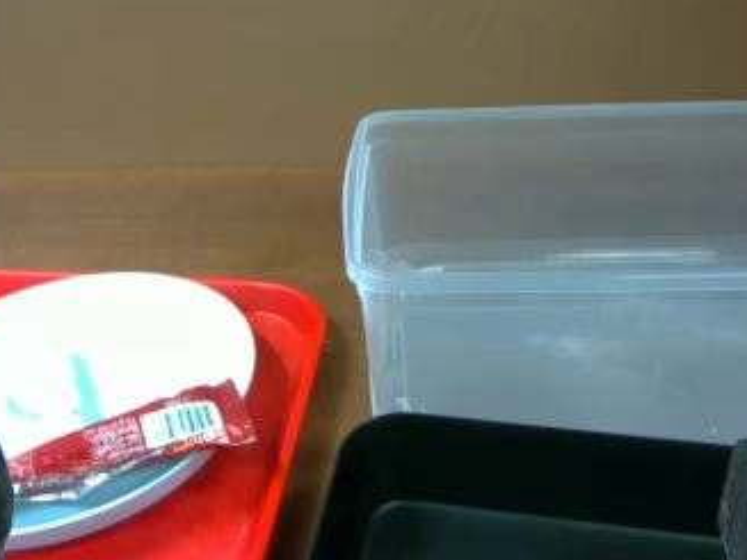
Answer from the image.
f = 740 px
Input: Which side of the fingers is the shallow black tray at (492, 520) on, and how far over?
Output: Right: 0.05 meters.
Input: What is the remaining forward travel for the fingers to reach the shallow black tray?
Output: 0.15 meters.
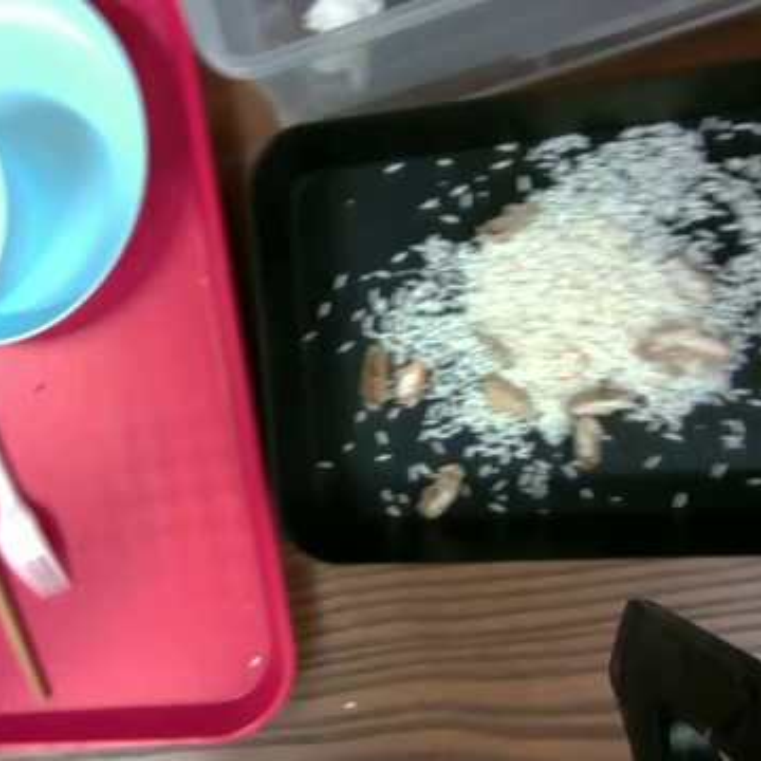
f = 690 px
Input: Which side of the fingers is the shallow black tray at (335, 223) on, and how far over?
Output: Right: 0.02 meters.
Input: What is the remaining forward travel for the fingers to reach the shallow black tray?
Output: 0.25 meters.
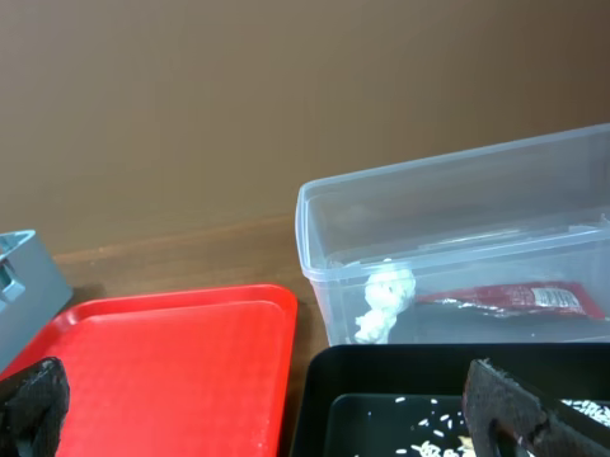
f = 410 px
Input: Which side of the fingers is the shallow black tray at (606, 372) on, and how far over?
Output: Right: 0.21 meters.
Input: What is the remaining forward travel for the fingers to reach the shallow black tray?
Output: 0.12 meters.
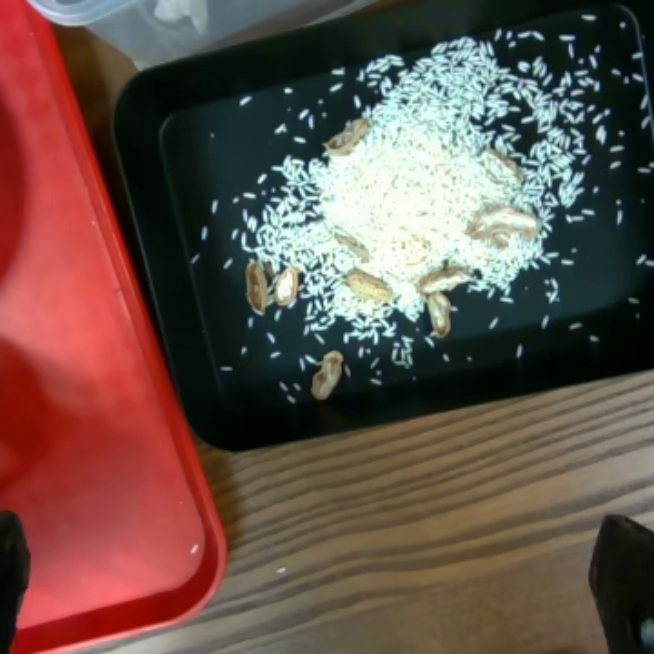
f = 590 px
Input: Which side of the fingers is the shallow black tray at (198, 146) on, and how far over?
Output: Left: 0.06 meters.
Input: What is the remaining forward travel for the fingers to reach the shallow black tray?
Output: 0.25 meters.
